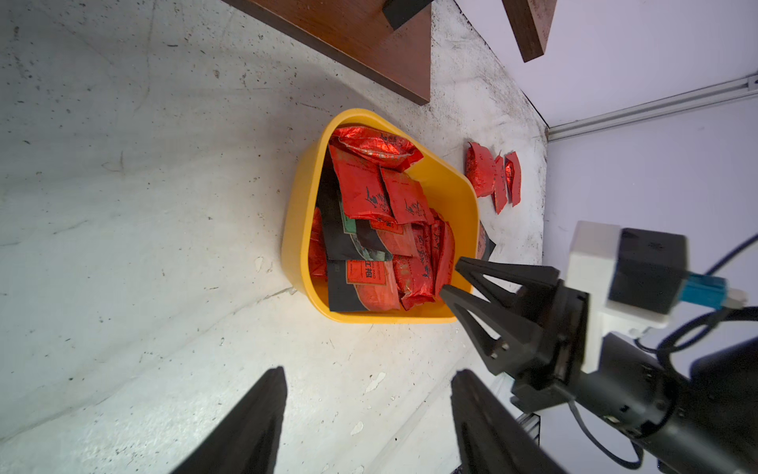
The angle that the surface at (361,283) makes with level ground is 14°.
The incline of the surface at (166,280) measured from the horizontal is 0°.
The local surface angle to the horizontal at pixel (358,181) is 20°.
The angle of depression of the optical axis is 47°.
